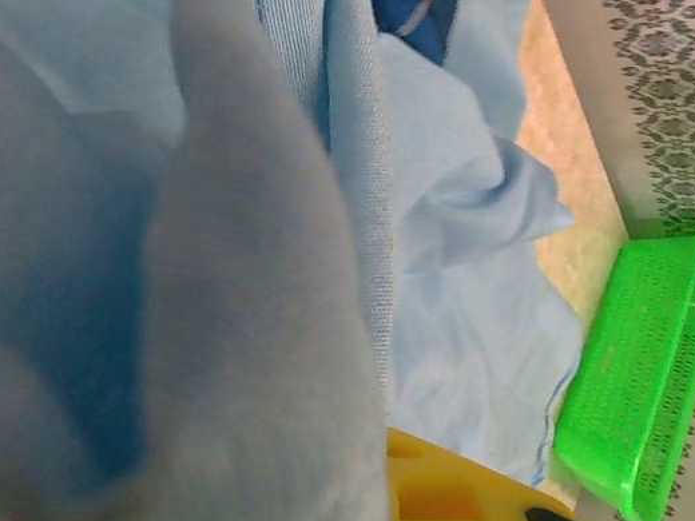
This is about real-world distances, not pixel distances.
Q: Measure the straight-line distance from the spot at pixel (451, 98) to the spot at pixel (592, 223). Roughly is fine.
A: 454 mm
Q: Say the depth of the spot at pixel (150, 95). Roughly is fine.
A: 193 mm
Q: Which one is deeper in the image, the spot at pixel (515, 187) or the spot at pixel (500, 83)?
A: the spot at pixel (500, 83)
